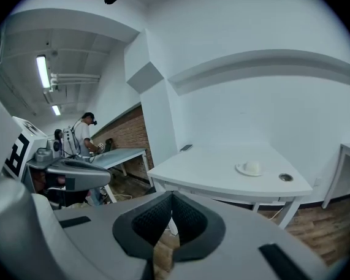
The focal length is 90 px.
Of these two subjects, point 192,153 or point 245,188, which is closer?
point 245,188

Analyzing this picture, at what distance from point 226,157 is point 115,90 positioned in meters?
1.978

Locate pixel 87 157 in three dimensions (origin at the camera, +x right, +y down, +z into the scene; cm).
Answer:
(-126.9, 23.5, 102.0)

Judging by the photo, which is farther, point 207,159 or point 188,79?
point 188,79

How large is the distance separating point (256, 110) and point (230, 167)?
21.82 inches

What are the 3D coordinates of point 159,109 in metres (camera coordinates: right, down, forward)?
(-0.151, -0.304, 0.888)

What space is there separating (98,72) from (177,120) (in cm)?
290.8

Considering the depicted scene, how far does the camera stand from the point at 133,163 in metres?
1.856

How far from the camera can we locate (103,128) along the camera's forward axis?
97.51 inches

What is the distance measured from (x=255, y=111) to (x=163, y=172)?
0.834m

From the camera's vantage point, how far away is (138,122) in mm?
1446

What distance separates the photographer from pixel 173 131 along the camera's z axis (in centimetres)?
84.9

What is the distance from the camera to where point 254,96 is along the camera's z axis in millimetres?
575

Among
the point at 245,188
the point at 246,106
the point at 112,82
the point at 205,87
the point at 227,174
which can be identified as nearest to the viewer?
the point at 245,188

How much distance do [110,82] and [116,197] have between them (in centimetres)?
227.5

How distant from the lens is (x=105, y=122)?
1961mm

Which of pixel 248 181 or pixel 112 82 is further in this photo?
pixel 112 82

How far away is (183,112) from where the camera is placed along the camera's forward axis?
3.146 ft

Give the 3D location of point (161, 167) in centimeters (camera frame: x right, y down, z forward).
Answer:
(-9.1, 17.9, 57.9)

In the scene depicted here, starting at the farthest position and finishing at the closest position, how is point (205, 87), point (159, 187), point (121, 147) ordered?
point (121, 147) > point (205, 87) > point (159, 187)

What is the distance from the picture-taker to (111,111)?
1.643m

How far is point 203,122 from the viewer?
0.869 metres

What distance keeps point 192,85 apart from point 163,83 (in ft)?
0.899
